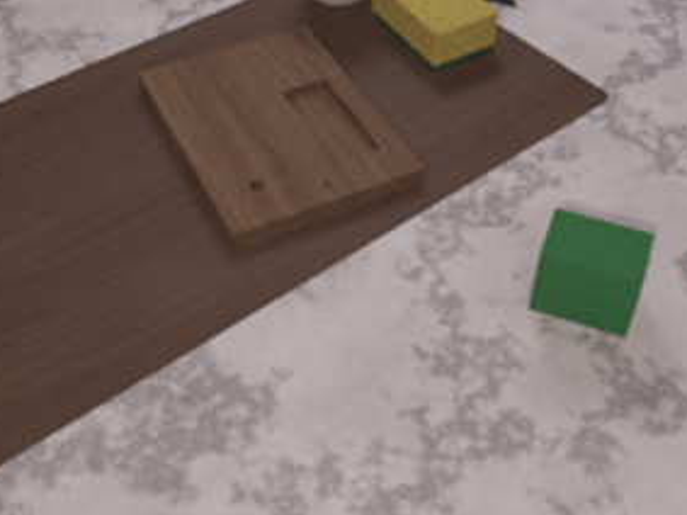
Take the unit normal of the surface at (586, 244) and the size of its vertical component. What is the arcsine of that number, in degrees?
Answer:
about 90°
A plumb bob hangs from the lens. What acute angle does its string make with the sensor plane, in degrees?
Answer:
about 48°
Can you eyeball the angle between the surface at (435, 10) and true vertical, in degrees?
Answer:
about 89°
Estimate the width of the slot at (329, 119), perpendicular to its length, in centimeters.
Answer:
about 3.6 centimetres
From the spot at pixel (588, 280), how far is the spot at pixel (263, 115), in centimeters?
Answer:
about 26.6 centimetres
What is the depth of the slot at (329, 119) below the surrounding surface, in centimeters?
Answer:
about 0.8 centimetres
